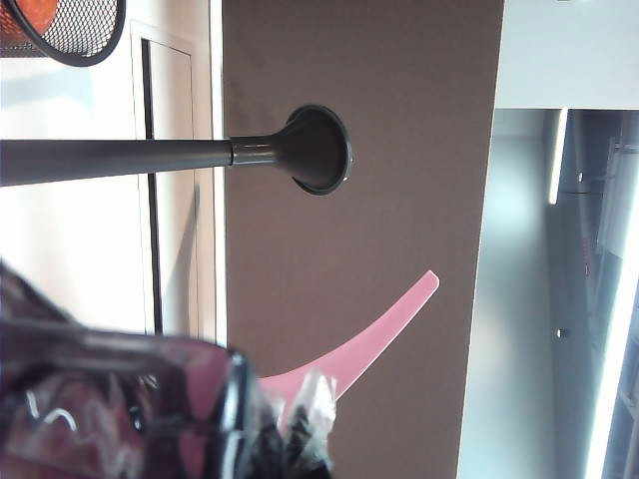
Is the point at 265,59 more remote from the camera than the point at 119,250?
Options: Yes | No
Yes
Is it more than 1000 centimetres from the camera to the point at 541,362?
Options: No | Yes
No
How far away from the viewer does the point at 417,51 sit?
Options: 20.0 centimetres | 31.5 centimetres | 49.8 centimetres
49.8 centimetres
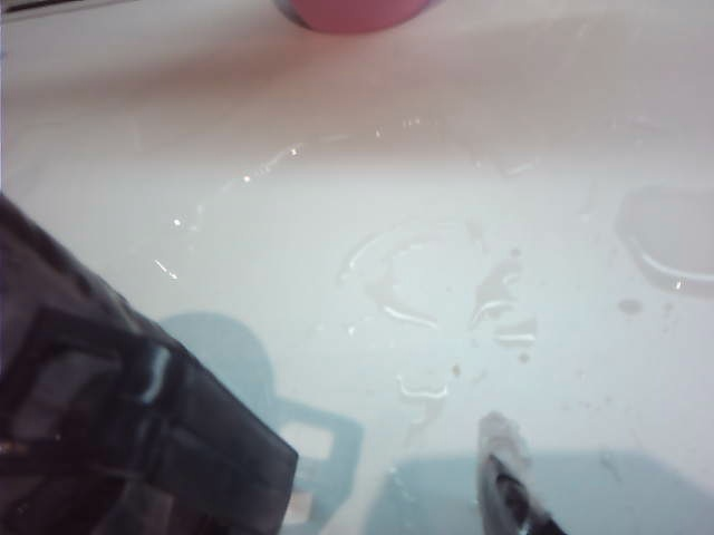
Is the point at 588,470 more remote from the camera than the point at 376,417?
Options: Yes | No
No
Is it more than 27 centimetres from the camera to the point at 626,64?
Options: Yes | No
No
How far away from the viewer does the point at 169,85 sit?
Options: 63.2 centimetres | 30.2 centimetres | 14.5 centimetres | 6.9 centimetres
30.2 centimetres
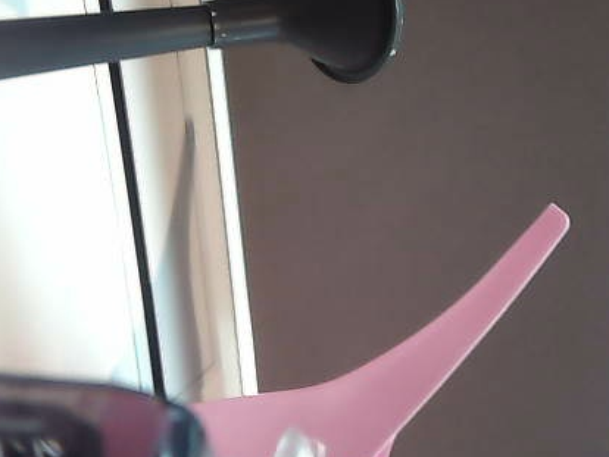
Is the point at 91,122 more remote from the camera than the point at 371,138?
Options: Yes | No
No
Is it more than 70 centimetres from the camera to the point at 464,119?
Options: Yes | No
No
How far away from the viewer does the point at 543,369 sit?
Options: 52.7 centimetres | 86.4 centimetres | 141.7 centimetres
52.7 centimetres
